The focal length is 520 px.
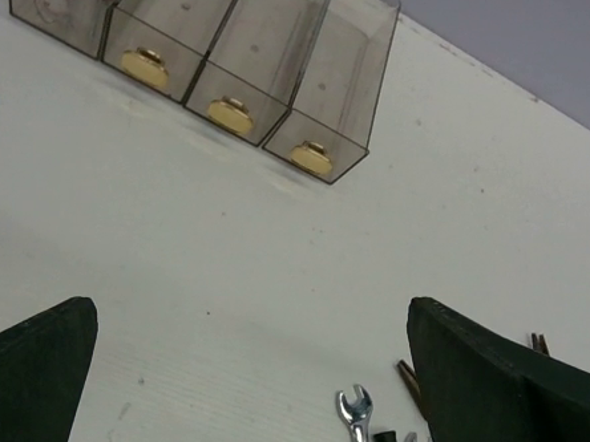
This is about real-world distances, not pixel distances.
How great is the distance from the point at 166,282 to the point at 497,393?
33.1cm

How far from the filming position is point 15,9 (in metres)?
0.41

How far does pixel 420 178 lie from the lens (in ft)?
1.86

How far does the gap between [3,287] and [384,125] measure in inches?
16.00

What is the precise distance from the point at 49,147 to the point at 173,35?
0.17 metres

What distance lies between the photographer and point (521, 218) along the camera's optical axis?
2.038 ft

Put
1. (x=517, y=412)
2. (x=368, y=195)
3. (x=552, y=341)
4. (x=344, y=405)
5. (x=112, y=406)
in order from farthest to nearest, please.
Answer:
(x=552, y=341), (x=368, y=195), (x=344, y=405), (x=112, y=406), (x=517, y=412)

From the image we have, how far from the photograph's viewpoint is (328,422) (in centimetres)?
40.8

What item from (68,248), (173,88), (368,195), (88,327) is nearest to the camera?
(88,327)

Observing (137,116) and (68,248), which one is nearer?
(68,248)

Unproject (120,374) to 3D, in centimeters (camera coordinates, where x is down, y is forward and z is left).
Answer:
(10.8, 35.1, 12.2)

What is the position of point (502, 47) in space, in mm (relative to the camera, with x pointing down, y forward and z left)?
(-223, 688, -266)

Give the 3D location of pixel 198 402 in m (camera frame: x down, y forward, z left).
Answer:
(0.133, 0.369, 0.070)

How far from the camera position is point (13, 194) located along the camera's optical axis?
36.7 cm

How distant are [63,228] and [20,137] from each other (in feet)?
0.26

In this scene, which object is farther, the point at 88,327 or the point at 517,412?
the point at 88,327

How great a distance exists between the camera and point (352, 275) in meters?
0.48

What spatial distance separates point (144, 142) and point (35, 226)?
114 millimetres

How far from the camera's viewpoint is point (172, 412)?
35.7 cm

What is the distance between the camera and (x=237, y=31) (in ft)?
1.74

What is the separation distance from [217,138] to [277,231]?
9.9cm

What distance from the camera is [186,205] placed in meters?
0.43

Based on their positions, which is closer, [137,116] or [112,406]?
[112,406]
